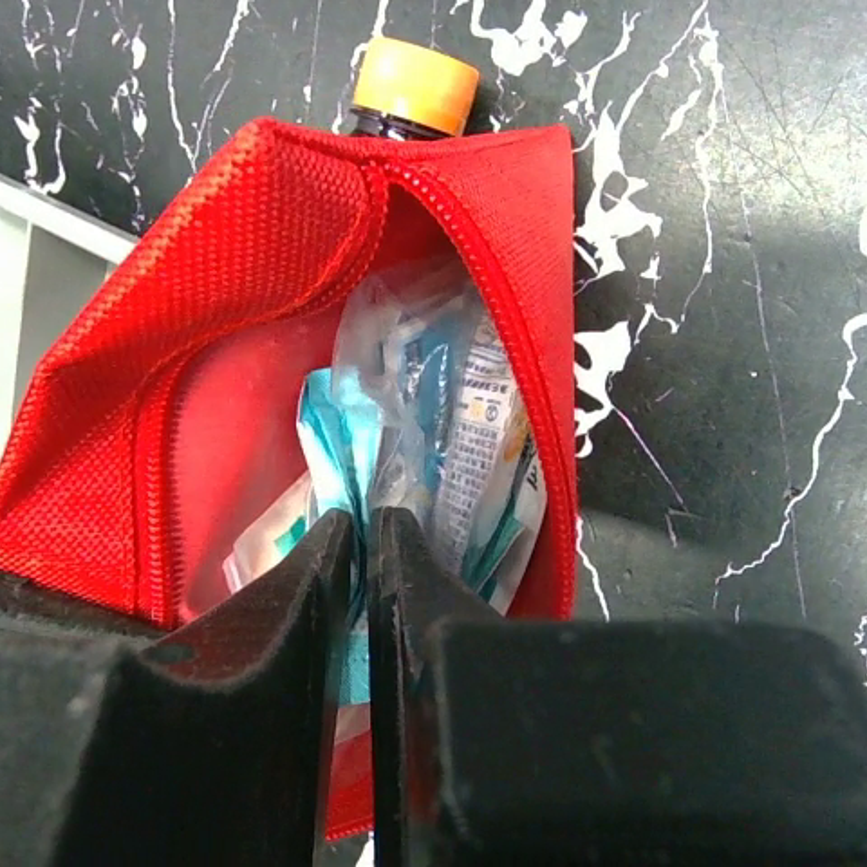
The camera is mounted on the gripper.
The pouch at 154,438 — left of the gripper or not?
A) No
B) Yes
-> B
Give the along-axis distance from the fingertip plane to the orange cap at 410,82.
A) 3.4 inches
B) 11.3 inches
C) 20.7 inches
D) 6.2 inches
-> A
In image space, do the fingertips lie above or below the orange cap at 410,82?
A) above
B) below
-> B
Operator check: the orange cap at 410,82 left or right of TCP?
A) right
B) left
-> A
